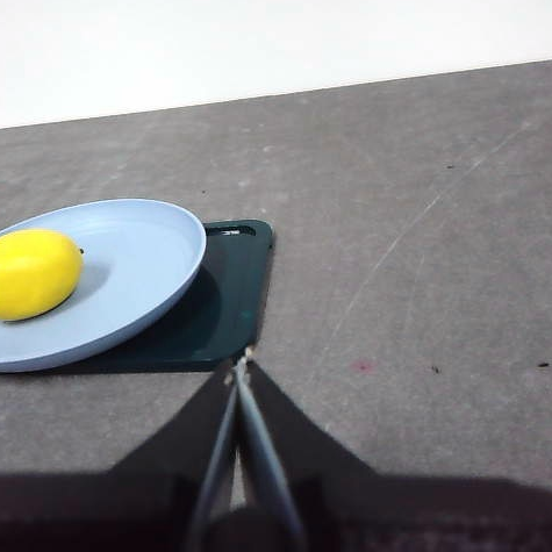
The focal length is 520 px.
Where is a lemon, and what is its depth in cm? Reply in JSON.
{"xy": [21, 274], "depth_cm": 33.5}
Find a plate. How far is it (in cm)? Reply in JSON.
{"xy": [142, 267], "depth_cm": 39.3}
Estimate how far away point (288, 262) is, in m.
0.39
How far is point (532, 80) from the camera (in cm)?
61.9
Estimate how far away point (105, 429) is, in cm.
28.4
